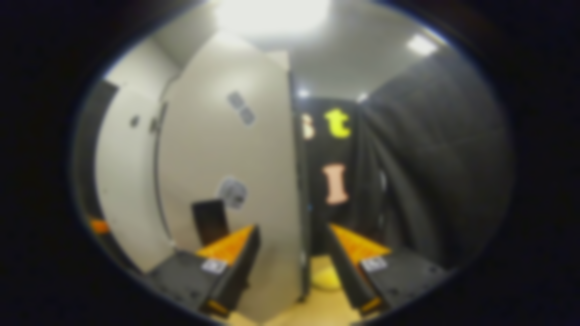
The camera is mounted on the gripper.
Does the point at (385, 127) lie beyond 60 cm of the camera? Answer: yep
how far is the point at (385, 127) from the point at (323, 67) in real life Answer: 92.9 cm
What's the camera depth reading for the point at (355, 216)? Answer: 100.6 cm
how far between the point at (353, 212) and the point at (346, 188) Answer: 23.9 cm
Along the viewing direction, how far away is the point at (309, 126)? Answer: 105.2 cm
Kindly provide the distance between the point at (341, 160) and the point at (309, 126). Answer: 38.6 cm
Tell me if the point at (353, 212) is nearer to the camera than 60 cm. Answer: nope
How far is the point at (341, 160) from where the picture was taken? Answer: 105.1 cm
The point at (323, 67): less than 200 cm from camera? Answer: yep
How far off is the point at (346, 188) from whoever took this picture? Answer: 102.4 cm
